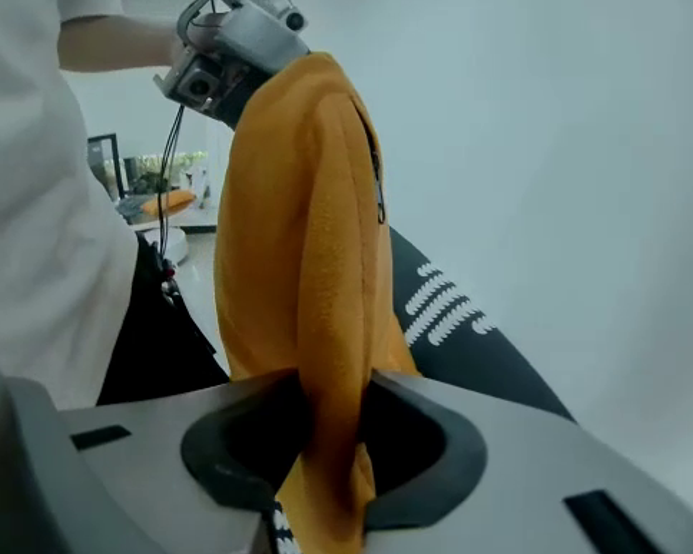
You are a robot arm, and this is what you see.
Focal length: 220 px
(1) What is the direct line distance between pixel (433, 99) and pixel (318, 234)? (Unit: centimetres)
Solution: Close to 91 centimetres.
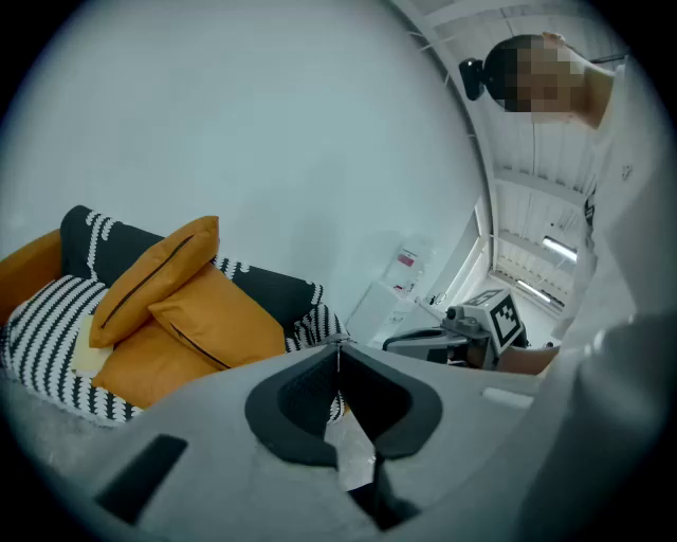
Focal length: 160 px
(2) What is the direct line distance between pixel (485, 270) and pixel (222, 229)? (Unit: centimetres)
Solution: Close to 652 centimetres.
